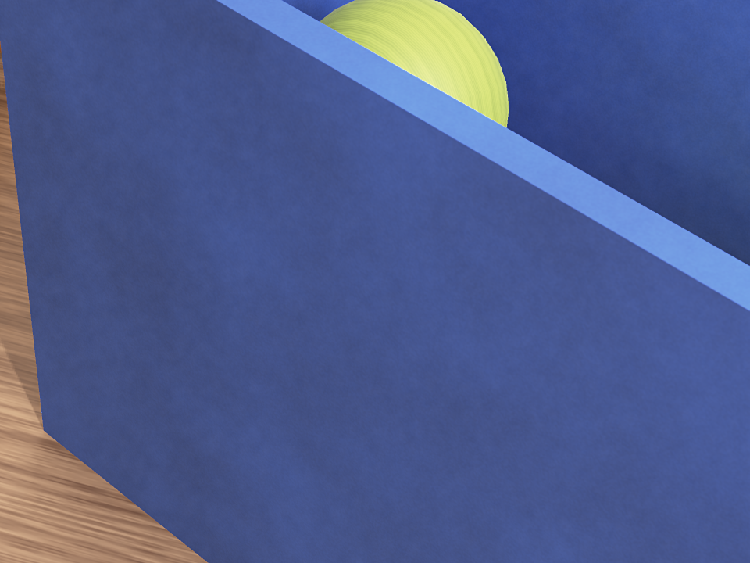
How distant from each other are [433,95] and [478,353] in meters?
0.061

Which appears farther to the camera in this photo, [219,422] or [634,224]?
[219,422]

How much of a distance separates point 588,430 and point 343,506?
107 millimetres

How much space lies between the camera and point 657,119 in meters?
0.517

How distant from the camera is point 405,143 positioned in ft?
1.039

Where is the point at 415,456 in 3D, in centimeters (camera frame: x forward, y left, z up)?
(37.5, -1.0, -4.4)

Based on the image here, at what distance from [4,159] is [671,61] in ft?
0.934

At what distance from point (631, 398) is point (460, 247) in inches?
1.93

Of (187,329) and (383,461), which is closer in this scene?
(383,461)

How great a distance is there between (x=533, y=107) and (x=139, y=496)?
202 millimetres

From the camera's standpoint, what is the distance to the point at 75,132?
0.404 meters

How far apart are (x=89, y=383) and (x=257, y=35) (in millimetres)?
183

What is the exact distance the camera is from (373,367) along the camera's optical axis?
1.207ft

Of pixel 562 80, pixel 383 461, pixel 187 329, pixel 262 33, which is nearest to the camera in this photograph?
pixel 262 33

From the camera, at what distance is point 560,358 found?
0.319 m

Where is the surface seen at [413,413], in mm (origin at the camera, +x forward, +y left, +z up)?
(366, -10, -33)

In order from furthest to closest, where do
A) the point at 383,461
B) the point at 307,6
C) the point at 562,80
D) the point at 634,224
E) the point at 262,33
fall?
the point at 562,80 > the point at 307,6 > the point at 383,461 > the point at 262,33 > the point at 634,224

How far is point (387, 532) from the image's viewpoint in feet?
1.323

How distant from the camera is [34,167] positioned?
0.429 meters

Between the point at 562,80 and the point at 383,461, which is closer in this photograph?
the point at 383,461

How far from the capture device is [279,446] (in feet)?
1.373

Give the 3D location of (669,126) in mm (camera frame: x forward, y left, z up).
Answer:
(515, -102, 54)

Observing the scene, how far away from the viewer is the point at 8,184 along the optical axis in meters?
0.611
